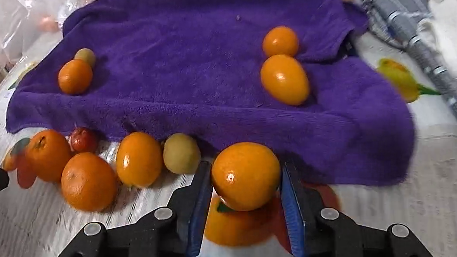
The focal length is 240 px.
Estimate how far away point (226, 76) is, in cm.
20.3
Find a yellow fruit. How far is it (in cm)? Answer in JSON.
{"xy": [246, 170], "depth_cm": 10.3}
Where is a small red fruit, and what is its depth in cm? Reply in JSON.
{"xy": [82, 140], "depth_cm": 15.1}
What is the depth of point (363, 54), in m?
0.22
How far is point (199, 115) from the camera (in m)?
0.14
